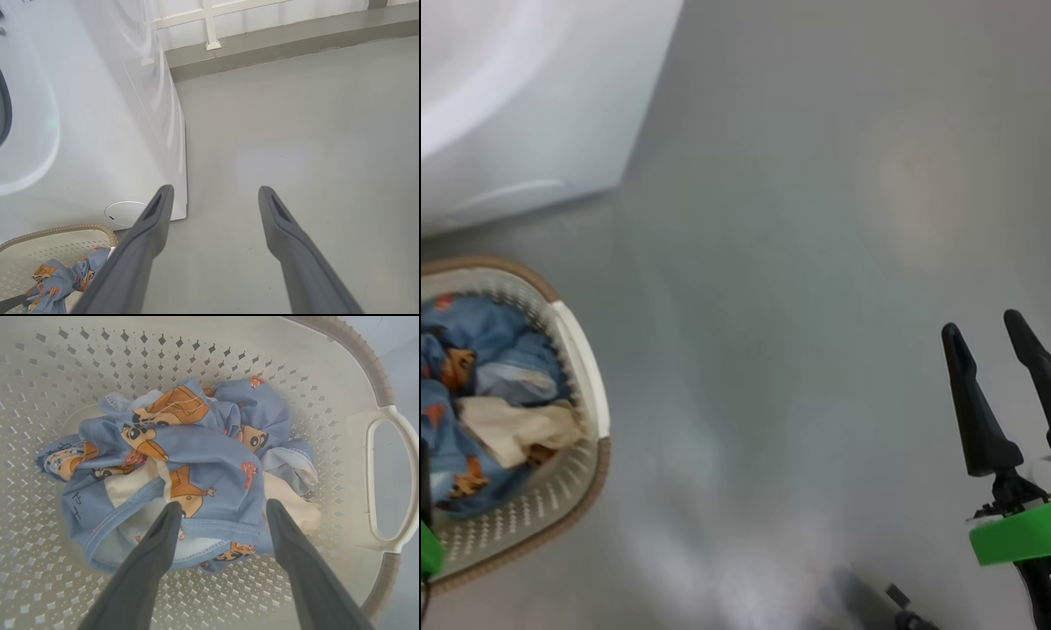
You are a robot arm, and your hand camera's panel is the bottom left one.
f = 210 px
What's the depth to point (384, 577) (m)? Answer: 0.134 m
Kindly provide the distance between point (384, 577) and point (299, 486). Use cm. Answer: 8.3 cm
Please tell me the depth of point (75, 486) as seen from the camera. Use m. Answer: 0.136 m
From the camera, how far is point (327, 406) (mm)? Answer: 160 mm
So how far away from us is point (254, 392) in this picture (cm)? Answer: 16.2 cm
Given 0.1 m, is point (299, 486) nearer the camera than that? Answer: no
